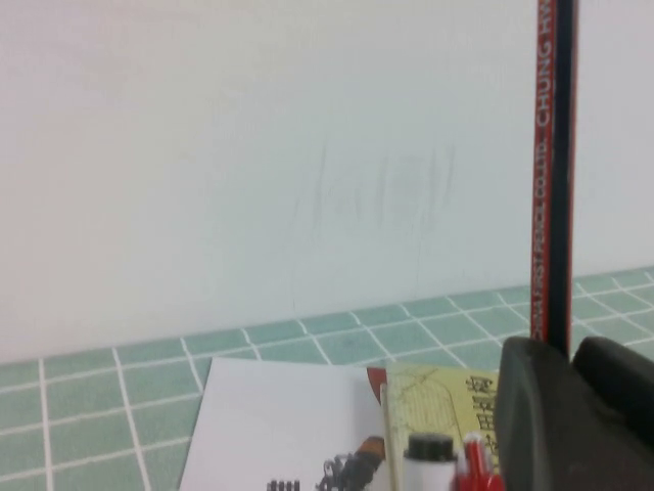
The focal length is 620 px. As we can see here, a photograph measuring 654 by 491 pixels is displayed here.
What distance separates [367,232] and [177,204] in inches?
5.96

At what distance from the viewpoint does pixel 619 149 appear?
55.3 cm

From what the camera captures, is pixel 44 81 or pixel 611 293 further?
pixel 611 293

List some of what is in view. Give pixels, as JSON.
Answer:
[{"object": "pen", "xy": [555, 174]}]

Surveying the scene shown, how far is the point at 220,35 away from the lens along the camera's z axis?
0.385 meters

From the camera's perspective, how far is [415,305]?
530 millimetres

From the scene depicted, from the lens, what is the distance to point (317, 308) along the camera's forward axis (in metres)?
0.501

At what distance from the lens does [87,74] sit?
366 mm

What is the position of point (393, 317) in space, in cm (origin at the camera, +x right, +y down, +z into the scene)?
(6.0, 5.3, 50.9)

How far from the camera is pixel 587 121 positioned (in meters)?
0.525

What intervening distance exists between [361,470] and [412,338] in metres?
0.150

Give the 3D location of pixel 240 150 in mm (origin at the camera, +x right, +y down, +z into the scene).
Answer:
(-54, -70, 421)

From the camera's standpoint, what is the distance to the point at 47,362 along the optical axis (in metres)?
0.425

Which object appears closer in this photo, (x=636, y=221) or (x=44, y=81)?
(x=44, y=81)

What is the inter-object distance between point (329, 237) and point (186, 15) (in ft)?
0.616

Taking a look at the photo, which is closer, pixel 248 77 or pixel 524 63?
pixel 248 77

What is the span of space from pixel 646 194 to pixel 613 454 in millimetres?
592

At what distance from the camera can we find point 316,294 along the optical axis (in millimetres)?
495
